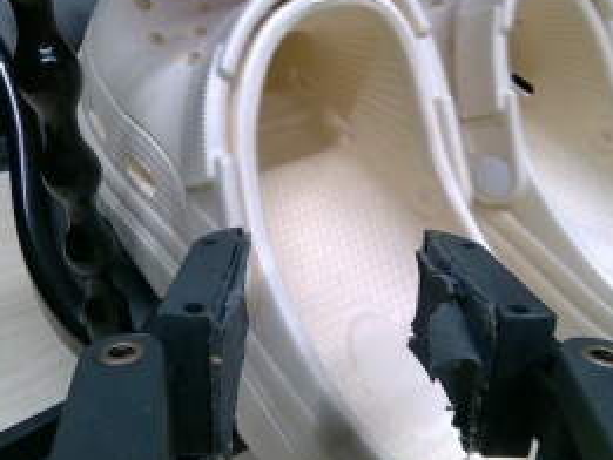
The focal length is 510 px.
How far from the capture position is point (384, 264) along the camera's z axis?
0.180 meters

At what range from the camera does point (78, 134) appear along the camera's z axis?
0.455 feet

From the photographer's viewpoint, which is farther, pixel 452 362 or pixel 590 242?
pixel 590 242

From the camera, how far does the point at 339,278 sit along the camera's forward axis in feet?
0.572

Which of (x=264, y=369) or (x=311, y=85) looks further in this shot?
(x=311, y=85)

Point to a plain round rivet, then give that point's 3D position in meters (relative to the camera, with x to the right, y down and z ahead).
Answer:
[494,177], at (0.068, -0.019, 0.187)

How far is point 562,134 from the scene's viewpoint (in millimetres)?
236

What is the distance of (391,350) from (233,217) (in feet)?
0.223

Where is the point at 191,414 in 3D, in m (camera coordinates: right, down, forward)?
(-0.016, 0.026, 0.070)

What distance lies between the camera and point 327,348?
0.515 ft

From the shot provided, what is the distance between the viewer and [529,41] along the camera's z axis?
0.226 metres

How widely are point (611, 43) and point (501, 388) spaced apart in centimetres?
19.4

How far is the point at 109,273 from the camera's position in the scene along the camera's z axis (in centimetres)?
17.0

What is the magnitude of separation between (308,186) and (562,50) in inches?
5.02

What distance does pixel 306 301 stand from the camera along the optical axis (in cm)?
16.6

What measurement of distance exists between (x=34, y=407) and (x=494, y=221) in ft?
0.850

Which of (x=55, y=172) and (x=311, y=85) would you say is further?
(x=311, y=85)

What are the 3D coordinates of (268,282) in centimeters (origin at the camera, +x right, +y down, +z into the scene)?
(-1.0, 1.3, 12.8)
